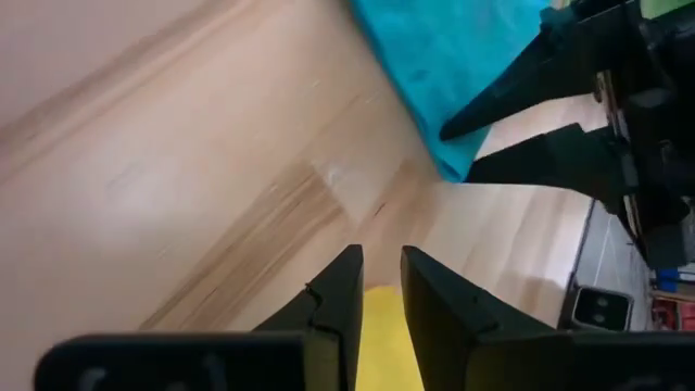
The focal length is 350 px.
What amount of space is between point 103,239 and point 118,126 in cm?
3.1

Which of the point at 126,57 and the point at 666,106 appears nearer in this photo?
the point at 126,57

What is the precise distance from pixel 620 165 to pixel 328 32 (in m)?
0.15

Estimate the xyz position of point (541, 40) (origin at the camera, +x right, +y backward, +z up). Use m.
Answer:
(0.095, -0.173, 0.078)

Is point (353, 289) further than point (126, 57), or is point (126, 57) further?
point (126, 57)

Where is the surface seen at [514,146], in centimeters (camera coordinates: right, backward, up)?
(9.4, -20.0, 3.0)

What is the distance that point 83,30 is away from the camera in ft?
0.29

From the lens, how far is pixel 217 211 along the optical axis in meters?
0.11

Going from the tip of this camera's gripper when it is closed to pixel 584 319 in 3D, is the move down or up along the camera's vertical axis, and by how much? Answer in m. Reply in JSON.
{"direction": "down", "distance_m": 0.098}

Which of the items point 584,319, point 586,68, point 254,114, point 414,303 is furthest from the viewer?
point 584,319

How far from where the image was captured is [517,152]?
195mm

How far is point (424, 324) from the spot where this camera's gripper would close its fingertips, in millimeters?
31

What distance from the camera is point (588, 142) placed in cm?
17.9

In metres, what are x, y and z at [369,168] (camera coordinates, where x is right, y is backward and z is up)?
(0.009, -0.162, 0.014)

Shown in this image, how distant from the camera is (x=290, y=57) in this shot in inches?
5.20

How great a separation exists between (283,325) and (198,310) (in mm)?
64

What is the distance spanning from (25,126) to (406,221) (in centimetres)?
14.8

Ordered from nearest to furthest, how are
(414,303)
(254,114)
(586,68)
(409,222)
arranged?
(414,303) → (254,114) → (586,68) → (409,222)

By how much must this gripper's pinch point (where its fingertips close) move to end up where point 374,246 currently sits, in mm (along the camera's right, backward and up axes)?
(1, -56, -3)

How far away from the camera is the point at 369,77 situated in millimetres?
161

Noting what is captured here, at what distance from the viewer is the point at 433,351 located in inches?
2.98

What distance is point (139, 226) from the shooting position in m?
0.10

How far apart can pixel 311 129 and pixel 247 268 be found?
0.190 ft

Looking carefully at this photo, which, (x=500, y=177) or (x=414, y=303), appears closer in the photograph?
(x=414, y=303)

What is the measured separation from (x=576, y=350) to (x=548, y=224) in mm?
334

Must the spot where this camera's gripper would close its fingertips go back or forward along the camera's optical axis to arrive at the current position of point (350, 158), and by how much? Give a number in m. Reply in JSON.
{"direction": "forward", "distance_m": 0.044}

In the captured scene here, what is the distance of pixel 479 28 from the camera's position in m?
0.22
